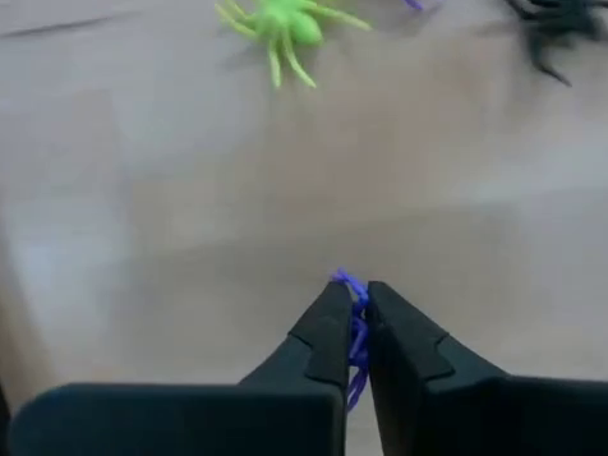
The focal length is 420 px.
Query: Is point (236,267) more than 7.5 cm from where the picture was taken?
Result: Yes
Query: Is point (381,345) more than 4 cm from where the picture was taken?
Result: Yes
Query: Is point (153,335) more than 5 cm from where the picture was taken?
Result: Yes
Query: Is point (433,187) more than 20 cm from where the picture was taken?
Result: No
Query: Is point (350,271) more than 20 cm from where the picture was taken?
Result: No
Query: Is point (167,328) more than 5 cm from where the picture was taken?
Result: Yes
